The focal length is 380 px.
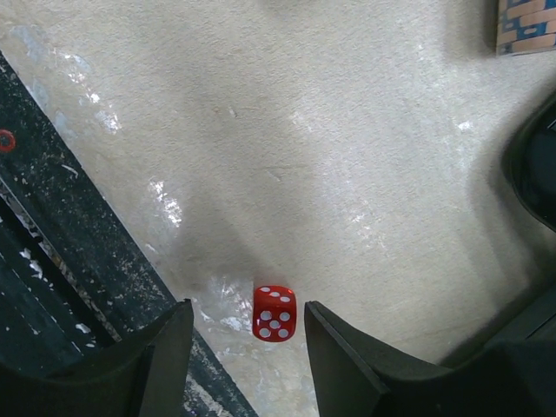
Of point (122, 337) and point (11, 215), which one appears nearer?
point (11, 215)

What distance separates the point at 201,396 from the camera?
0.617 feet

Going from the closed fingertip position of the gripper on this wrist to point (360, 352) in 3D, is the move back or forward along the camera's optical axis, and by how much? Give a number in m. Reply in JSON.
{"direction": "back", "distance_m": 0.060}

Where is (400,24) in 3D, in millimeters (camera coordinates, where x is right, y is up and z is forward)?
(44, 67, 140)

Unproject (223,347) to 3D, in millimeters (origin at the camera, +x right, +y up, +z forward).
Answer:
(-25, -64, 172)

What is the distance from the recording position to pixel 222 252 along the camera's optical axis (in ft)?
0.522

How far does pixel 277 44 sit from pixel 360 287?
10.6 cm

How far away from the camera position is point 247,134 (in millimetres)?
147

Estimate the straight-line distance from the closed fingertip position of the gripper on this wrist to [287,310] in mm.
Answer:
16

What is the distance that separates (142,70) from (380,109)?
0.299 feet

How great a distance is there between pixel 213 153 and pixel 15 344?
12.5cm

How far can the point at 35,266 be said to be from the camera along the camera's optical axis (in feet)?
0.501

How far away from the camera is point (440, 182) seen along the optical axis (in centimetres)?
15.7

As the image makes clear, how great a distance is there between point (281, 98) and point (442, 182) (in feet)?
0.241

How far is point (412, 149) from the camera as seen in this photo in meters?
0.153

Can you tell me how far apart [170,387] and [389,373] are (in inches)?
2.23

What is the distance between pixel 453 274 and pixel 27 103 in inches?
7.62

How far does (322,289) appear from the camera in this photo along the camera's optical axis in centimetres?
16.7

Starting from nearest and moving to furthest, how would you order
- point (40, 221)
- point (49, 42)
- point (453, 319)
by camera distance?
point (49, 42) < point (40, 221) < point (453, 319)

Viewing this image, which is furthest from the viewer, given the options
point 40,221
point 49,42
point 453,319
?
point 453,319

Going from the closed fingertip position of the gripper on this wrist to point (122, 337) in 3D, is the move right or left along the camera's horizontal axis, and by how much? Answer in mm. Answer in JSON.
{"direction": "left", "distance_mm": 62}

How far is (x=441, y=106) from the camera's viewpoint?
0.149 meters

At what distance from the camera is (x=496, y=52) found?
13.3 cm

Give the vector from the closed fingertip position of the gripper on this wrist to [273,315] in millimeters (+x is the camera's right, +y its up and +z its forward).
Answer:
(10, -5, 6)

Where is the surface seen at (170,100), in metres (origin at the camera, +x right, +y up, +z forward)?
(-0.041, 0.041, 0.141)

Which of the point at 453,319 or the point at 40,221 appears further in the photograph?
the point at 453,319

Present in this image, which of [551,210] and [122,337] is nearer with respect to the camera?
[551,210]
